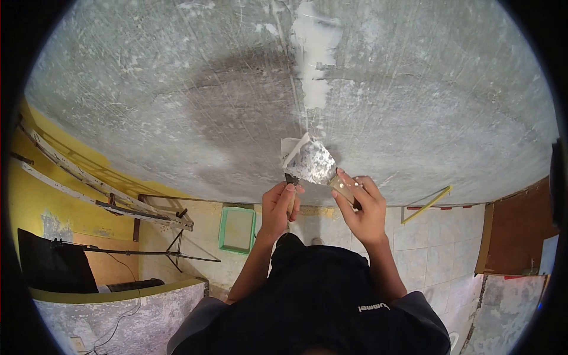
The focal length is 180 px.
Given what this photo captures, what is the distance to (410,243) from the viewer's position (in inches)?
50.37

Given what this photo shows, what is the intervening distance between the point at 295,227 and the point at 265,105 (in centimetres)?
124.8

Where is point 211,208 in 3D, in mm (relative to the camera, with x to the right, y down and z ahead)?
(-712, 229, 1613)

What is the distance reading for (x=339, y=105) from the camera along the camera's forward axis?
32.4cm

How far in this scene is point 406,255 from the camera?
126.8 cm

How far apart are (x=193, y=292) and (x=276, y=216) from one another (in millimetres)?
1395

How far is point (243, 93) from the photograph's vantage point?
0.310 meters

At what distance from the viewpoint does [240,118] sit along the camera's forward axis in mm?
388

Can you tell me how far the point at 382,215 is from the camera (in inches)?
11.88

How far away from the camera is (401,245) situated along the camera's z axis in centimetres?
130.3

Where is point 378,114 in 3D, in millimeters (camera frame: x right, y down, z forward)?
(193, -148, 333)

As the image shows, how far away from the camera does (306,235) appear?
147.4 centimetres

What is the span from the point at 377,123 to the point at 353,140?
93 millimetres

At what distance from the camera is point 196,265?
151.9cm

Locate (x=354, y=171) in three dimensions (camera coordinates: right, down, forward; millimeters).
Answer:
(245, -48, 633)

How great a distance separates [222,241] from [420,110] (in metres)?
1.600

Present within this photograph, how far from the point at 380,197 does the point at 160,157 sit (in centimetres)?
77.6

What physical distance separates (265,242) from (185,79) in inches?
14.63
